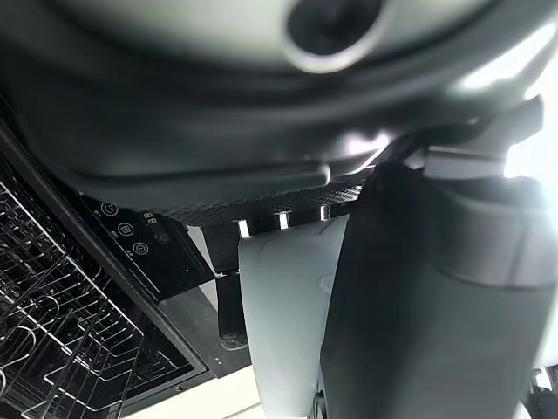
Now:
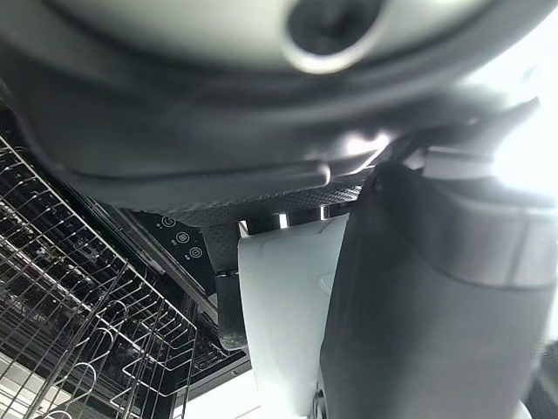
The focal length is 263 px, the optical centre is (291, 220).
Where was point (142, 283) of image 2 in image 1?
[83, 278]
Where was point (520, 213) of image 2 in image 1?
moved
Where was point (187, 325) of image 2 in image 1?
[133, 330]
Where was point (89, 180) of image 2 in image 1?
on the gripper
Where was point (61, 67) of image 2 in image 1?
on the gripper
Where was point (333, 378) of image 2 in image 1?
on the gripper
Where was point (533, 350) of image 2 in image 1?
on the gripper
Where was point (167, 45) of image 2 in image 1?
on the gripper
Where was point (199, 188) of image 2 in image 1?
on the gripper
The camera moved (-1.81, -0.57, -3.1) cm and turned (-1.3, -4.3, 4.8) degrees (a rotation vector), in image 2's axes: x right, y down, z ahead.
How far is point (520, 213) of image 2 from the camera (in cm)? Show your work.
In image 1: it moved, so can't triangulate
Depth by eye ≈ 5.0 cm
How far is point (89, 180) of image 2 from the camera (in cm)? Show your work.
In image 1: it moves with the camera, so can't triangulate
Depth by eye ≈ 6.2 cm
